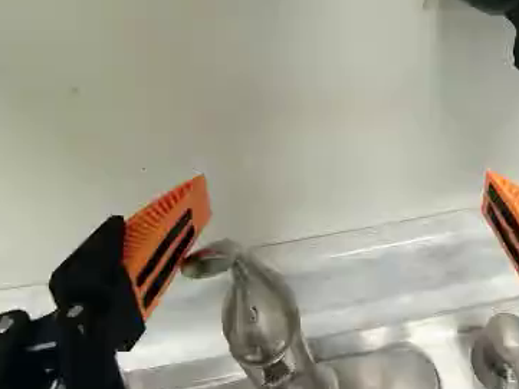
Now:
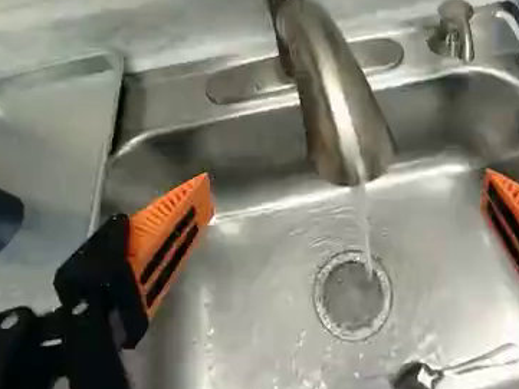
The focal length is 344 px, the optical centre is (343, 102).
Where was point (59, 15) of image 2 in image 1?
out of view
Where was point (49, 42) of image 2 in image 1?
out of view
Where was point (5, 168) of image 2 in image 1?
out of view
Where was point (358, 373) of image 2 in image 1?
out of view
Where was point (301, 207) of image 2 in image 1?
out of view
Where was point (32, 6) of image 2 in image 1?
out of view
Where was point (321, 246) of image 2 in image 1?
out of view
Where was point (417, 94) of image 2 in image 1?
out of view
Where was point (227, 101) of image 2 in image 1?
out of view
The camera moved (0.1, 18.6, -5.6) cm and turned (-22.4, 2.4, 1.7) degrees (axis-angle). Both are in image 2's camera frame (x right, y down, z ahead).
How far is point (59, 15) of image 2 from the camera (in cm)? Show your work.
Same point in image 1: out of view, so can't triangulate
Depth by eye ≈ 41.3 cm
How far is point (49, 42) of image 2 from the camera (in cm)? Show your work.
Same point in image 1: out of view, so can't triangulate
Depth by eye ≈ 43.4 cm
